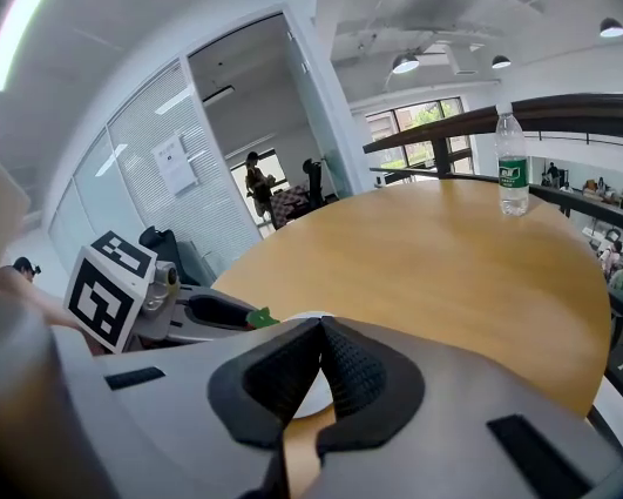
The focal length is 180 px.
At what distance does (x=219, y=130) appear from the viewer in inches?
128.01

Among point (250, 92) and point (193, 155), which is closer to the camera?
point (193, 155)

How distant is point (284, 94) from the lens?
119.15 inches

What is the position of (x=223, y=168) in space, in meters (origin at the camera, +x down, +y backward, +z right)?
(-0.638, -1.272, -0.723)

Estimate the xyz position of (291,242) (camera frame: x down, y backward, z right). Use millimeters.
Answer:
(-25, -632, -72)

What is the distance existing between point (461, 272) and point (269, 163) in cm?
452.4

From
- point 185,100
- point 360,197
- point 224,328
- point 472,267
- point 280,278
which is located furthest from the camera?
point 185,100

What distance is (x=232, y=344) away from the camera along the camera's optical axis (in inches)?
2.88

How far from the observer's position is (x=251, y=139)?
3445 millimetres

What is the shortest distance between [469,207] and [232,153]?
4401mm

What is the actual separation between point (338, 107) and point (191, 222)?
5.123 feet

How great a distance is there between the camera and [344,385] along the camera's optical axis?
0.263 ft

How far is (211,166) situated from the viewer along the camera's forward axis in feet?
4.12

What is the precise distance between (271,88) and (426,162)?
455.7 cm

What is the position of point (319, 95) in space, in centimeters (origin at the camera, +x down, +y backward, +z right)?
(-114.3, -104.0, 4.5)

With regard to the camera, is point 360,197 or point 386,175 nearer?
point 360,197

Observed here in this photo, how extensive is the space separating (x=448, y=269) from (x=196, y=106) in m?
1.84

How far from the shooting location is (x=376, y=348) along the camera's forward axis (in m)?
0.07

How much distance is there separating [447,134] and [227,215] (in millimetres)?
1574

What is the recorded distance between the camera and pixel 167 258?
139.3cm

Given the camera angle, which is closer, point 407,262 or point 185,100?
point 407,262

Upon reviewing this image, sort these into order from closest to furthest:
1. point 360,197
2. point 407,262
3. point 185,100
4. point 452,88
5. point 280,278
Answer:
point 407,262
point 280,278
point 360,197
point 185,100
point 452,88

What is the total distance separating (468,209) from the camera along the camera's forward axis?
13.23 inches
